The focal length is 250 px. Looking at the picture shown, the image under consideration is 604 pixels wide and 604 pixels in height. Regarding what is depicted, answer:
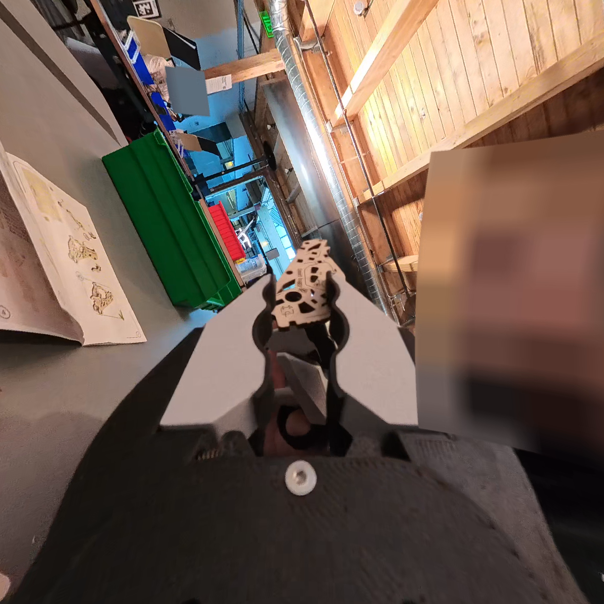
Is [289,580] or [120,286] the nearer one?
[289,580]

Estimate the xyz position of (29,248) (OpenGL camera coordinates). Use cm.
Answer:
(-15.5, 3.1, -14.4)

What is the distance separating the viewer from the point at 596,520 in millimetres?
178

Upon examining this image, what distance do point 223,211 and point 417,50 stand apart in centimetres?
287.8

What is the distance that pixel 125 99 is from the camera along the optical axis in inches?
95.61

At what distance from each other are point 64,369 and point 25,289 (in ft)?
0.184

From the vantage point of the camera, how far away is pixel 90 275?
8.97 inches

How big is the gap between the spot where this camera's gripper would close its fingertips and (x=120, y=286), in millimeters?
235

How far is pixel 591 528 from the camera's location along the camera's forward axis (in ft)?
0.578

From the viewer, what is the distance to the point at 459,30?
2284mm

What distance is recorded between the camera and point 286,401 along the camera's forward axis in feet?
0.543

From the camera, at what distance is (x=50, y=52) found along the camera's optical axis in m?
0.416

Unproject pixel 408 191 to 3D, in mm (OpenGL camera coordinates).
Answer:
(1545, 1604, -3665)

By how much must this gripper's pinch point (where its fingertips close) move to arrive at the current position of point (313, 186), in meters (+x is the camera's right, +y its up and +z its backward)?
(0.194, 1.993, -4.263)

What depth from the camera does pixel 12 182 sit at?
0.471 ft

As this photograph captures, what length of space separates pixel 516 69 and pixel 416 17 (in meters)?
1.147

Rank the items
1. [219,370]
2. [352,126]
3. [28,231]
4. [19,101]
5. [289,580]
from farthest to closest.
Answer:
1. [352,126]
2. [19,101]
3. [28,231]
4. [219,370]
5. [289,580]

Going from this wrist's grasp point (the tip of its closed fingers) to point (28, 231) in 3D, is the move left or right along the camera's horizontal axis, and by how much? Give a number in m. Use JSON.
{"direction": "left", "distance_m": 0.154}

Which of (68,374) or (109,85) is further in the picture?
(109,85)

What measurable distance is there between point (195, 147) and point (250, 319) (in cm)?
395.9

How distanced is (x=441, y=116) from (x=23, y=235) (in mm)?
3712

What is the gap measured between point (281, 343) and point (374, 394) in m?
0.123

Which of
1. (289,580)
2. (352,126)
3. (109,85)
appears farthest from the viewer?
(352,126)

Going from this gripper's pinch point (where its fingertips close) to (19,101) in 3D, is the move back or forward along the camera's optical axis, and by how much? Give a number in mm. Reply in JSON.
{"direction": "forward", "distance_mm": 99}

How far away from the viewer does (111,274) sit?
10.48 inches

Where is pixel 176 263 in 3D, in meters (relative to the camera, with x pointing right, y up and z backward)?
(-0.205, 0.063, -0.412)
